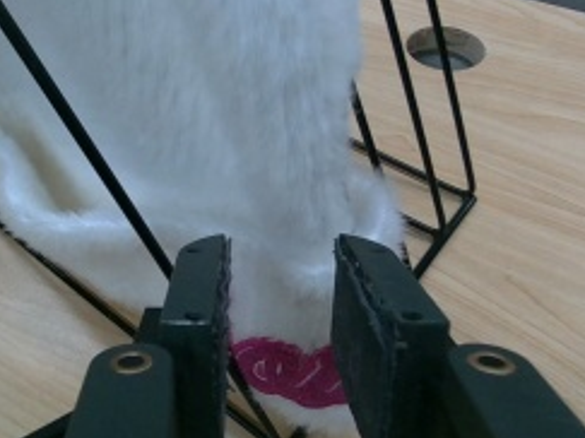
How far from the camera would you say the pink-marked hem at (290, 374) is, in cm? Around 16.2 centimetres.
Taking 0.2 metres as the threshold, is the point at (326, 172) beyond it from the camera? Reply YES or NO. NO
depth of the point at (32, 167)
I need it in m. It's roughly 0.181 metres from the lens.
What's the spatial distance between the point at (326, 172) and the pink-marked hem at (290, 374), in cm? Roughly 6.4 centimetres.
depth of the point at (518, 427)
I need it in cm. The camera is 6.1 centimetres from the point at (518, 427).
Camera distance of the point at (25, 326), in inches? It's about 8.6 inches away.
